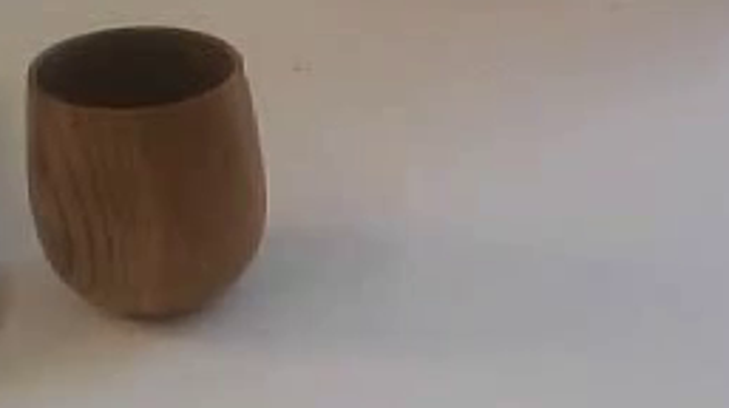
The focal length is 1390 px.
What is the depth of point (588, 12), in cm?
67.5
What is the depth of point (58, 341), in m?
0.451
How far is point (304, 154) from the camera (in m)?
0.557
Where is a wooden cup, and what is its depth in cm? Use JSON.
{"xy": [143, 131], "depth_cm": 41.4}
